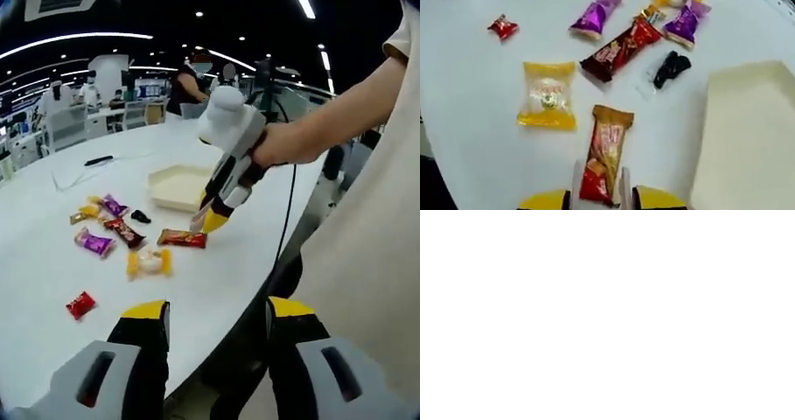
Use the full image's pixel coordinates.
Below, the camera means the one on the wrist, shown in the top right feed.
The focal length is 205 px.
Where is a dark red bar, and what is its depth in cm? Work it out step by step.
Position in the image: (621, 46)
Endpoints: (613, 39), (629, 60)
Apparent size = √((629 − 613)² + (60 − 39)²) = 26 px
Actual size ≈ 2.8 cm
Distance = focal length × actual size / apparent size = 205 × 2.8 / 26 = 22.1 cm
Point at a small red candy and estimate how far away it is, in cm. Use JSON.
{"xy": [501, 26], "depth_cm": 23.4}
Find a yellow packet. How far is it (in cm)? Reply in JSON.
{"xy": [548, 95], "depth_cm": 17.6}
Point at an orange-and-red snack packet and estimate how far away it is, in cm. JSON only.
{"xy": [603, 152], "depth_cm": 16.1}
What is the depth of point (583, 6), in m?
0.258
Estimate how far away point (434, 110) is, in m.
0.195
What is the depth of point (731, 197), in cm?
14.1
